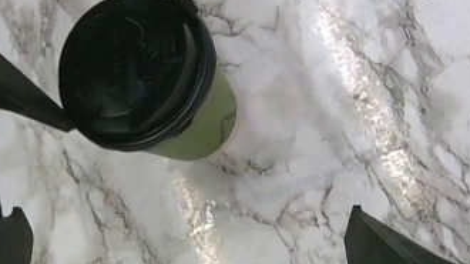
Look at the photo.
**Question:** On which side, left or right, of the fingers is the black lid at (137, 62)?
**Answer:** left

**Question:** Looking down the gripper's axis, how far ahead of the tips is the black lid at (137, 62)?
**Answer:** approx. 14.4 cm

